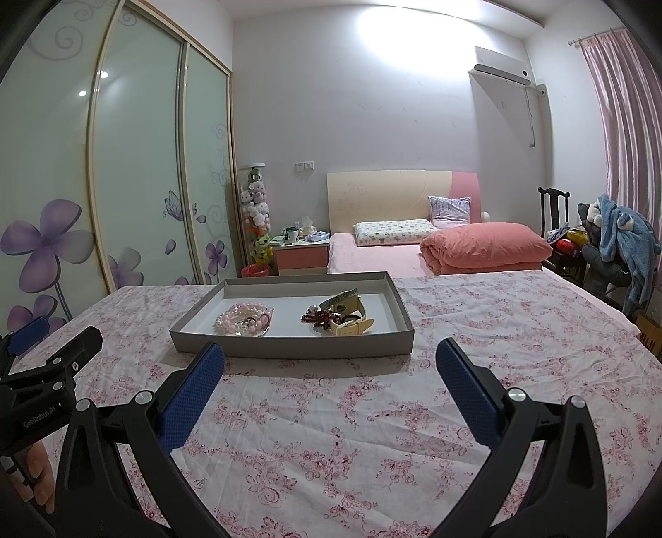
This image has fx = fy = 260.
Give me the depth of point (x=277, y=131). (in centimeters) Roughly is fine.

212 centimeters

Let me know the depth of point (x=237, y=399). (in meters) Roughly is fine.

0.23 meters

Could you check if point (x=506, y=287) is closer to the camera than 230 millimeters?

no

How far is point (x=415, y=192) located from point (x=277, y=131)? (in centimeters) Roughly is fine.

141 centimeters

